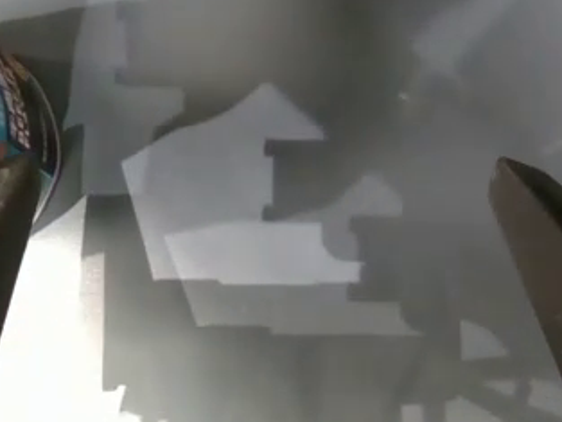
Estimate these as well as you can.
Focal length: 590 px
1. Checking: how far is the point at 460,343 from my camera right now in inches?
I'd estimate 6.9 inches.
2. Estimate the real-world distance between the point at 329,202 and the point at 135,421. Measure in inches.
3.2 inches
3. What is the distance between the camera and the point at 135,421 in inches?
About 6.1 inches from the camera.
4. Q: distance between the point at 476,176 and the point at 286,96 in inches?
Roughly 2.5 inches in a straight line.
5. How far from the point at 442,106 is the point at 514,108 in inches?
Estimated: 0.9 inches.
